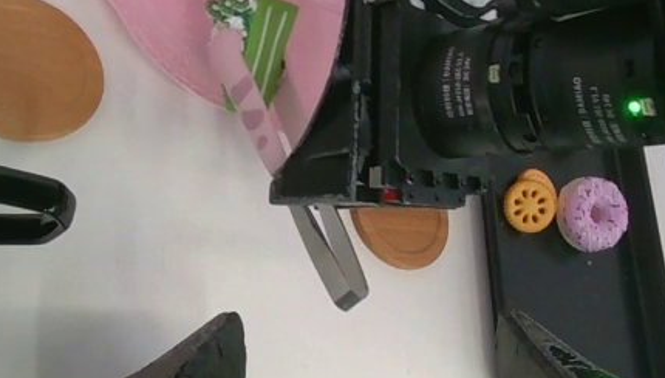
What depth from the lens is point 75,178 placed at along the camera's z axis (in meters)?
0.382

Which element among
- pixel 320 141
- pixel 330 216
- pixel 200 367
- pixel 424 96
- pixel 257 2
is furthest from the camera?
pixel 257 2

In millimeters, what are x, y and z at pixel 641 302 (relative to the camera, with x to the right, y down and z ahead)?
(304, 112, 627)

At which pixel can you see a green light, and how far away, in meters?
(631,109), 0.226 meters

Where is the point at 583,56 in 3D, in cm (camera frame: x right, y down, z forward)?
(8.9, -4.6, 23.3)

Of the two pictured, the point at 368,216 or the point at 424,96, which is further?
the point at 368,216

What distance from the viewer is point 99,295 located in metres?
0.366

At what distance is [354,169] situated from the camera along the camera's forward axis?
298 mm

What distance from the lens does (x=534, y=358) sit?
10.9cm

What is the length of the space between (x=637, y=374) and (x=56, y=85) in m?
0.536

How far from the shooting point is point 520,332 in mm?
123

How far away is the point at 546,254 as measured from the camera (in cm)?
57.8

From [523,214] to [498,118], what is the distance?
1.041ft

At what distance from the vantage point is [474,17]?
30.8cm

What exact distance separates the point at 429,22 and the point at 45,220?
7.29 inches

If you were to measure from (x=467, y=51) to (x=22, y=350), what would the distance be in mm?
259

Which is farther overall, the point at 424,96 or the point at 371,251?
the point at 371,251

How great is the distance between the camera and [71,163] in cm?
38.5
